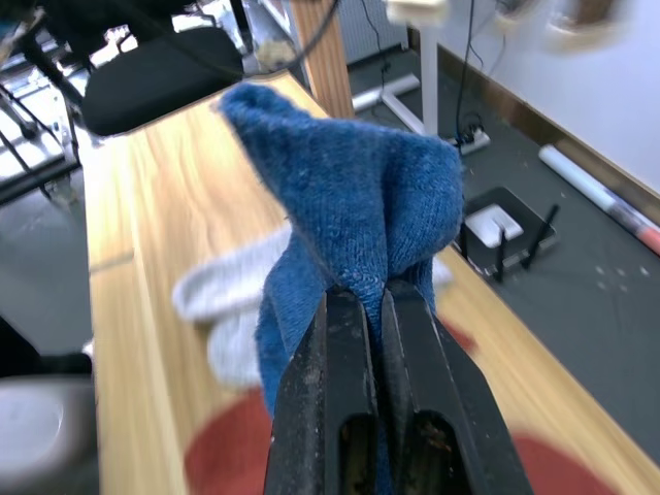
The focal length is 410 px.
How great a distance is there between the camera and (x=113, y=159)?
0.510 meters

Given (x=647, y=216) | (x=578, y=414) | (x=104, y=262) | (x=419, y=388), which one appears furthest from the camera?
(x=647, y=216)

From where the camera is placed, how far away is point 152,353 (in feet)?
1.041

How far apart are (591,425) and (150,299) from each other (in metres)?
0.342

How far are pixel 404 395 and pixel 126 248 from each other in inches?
15.90

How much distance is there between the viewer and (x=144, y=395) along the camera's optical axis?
29.5 cm

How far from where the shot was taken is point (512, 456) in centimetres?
5.6

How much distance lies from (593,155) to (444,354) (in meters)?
1.313

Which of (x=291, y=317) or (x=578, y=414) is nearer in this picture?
(x=291, y=317)

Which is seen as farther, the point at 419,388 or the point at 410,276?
the point at 410,276

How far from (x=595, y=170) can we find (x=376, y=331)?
1318 millimetres

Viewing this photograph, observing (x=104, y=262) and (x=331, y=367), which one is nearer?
(x=331, y=367)

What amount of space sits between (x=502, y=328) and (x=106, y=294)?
1.091 feet

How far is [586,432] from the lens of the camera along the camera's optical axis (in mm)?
238

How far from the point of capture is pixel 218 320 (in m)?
0.316

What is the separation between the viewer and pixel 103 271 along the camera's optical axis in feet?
1.248

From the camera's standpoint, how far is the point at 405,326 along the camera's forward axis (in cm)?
7.3

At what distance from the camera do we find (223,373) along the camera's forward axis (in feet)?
0.962

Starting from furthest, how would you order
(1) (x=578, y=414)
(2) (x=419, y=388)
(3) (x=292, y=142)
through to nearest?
(1) (x=578, y=414) > (3) (x=292, y=142) > (2) (x=419, y=388)

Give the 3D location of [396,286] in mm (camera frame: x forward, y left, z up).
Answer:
(85, -14, -9)

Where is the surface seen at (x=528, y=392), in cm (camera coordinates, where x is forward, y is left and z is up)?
(25.7, -12.8, -9.4)

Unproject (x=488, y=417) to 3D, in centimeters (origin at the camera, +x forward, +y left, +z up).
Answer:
(6.0, -2.4, -2.6)

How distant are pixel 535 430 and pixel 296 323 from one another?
0.695 feet
